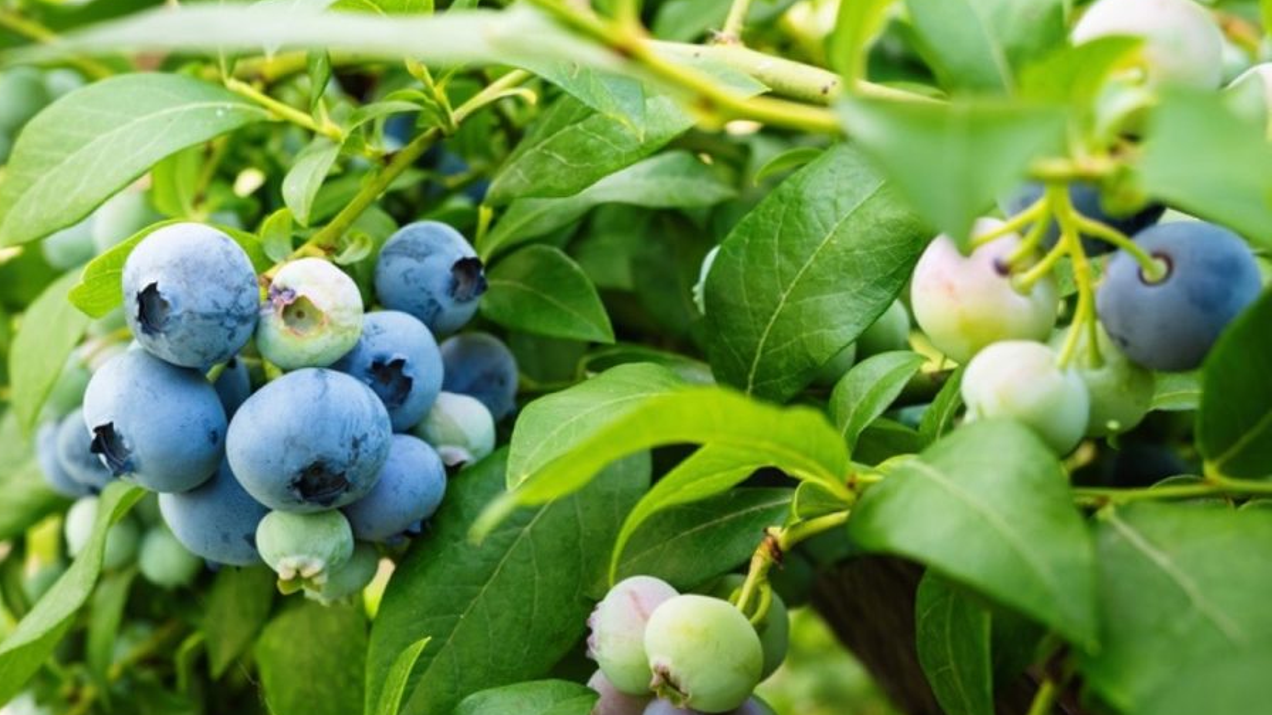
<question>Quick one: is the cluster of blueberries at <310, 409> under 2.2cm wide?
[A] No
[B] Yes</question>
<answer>[A] No</answer>
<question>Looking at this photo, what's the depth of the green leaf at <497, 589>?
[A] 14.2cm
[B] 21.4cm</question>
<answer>[B] 21.4cm</answer>
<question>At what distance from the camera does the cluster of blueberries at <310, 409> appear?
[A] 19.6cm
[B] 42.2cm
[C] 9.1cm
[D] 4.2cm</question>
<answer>[A] 19.6cm</answer>
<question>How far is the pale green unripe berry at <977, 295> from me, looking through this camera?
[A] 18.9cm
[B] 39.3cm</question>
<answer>[A] 18.9cm</answer>
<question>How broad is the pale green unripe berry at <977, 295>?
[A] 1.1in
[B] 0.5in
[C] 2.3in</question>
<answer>[B] 0.5in</answer>
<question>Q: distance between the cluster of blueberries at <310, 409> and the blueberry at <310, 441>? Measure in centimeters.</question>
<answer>0.3cm</answer>
